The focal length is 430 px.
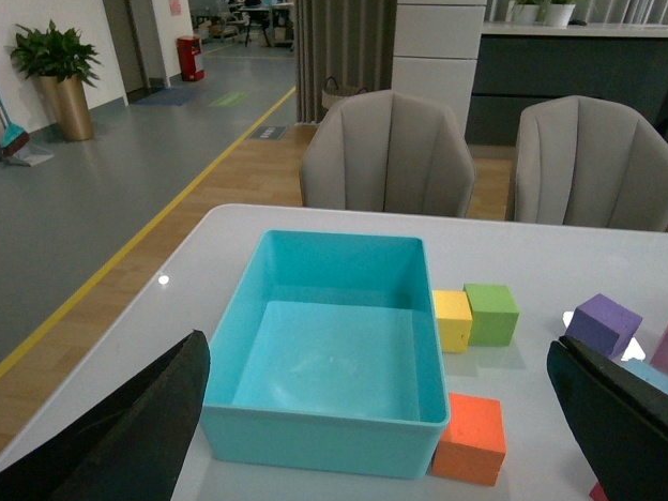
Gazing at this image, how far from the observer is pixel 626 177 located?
102.0 cm

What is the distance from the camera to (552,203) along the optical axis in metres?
1.045

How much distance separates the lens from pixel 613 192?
1034 millimetres

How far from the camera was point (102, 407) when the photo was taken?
2.85 inches

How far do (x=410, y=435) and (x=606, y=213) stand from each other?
953mm

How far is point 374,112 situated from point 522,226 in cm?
42.6

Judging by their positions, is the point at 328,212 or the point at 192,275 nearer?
the point at 192,275

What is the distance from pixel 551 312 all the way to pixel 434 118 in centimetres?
54.7

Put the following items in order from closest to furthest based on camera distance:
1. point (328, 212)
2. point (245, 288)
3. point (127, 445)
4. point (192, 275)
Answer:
point (127, 445)
point (245, 288)
point (192, 275)
point (328, 212)

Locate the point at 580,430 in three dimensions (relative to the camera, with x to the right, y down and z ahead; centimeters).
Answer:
(5.2, 3.8, 8.8)

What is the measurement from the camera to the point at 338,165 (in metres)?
1.047

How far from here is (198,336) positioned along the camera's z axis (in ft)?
0.314

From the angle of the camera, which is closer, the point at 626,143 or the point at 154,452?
the point at 154,452

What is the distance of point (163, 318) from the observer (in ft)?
2.075

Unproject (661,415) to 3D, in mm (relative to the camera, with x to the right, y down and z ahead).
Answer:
(55, 28, 70)

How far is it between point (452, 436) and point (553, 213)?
32.94 inches

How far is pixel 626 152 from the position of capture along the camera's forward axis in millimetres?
1007

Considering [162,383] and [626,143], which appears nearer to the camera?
[162,383]

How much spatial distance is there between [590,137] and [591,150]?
0.031 metres

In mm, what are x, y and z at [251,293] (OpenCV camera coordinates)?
(-109, 57, 564)

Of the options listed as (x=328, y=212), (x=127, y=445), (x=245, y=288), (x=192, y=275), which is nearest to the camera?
(x=127, y=445)

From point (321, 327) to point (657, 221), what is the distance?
2.873 feet

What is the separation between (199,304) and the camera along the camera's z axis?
66.0 cm
